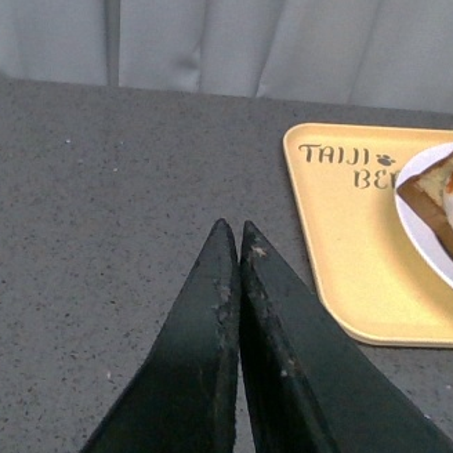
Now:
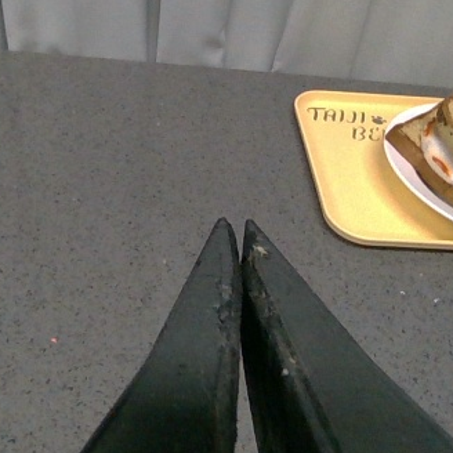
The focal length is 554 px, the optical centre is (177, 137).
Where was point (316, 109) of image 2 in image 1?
[310, 147]
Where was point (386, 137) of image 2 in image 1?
[397, 190]
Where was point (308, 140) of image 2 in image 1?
[300, 189]
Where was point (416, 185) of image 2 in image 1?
[437, 260]
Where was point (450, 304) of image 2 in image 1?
out of view
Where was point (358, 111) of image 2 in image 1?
[360, 148]
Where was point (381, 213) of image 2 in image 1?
[393, 295]
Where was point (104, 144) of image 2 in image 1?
[44, 198]
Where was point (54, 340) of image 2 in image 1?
out of view
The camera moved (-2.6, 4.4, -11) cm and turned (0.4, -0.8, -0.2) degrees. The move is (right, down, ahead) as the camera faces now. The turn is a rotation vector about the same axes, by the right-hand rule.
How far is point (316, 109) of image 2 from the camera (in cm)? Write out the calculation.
Same point in image 1: (310, 147)
Lens distortion: small
Without the rotation = (310, 147) rotated by (-0.4, 0.8, 0.2) degrees = (318, 151)
Shift in y = 151 - 109 = 42 px
Pixels from centre = 151 - 137 = 14 px
Depth = (focal length * move down - pixels from centre * move ahead) / shift = (554 * 4.4 - 14 * (-11)) / 42 = (2437.6 - (-154)) / 42 = 2591.6 / 42 = 61.7 cm
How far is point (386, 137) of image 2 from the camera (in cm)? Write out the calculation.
Same point in image 1: (397, 190)
Lens distortion: small
Without the rotation = (397, 190) rotated by (-0.4, 0.8, 0.2) degrees = (406, 195)
Shift in y = 195 - 137 = 58 px
Pixels from centre = 195 - 137 = 58 px
Depth = (focal length * move down - pixels from centre * move ahead) / shift = (554 * 4.4 - 58 * (-11)) / 58 = (2437.6 - (-638)) / 58 = 3075.6 / 58 = 53.0 cm
